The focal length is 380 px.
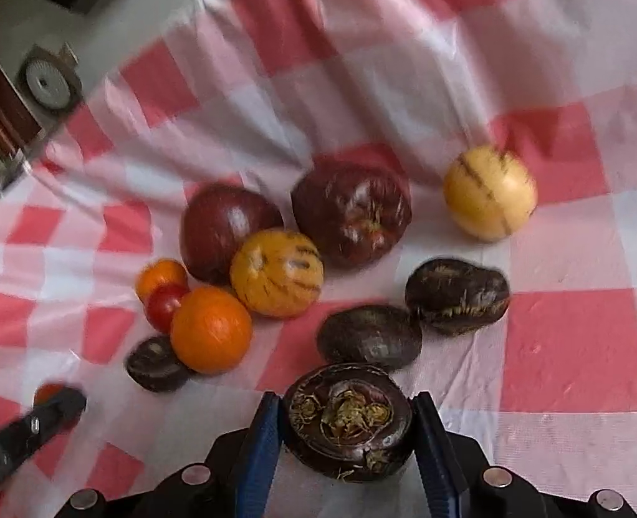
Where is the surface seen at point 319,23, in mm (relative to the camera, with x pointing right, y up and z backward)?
(-2, 118, -167)

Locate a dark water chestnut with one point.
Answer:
[348,422]

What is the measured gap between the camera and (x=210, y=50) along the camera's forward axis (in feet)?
0.663

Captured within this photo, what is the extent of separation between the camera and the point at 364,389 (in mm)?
106

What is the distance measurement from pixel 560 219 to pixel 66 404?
27.8cm

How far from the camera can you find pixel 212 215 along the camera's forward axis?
0.228 meters

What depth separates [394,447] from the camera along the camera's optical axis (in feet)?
0.304

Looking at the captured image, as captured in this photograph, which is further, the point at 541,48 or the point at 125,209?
the point at 125,209

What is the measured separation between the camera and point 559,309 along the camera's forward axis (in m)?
0.130

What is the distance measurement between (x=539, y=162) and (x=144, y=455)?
26.8 centimetres

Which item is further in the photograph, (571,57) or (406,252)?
(406,252)

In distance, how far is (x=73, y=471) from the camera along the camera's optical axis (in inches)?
7.73

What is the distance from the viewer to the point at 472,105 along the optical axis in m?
0.176

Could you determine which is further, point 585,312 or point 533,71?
point 533,71

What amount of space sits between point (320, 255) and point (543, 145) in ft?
0.438

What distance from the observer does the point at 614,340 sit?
0.108 metres

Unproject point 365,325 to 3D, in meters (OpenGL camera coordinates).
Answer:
(0.016, -0.023, -0.132)

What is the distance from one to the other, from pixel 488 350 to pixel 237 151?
0.678 feet
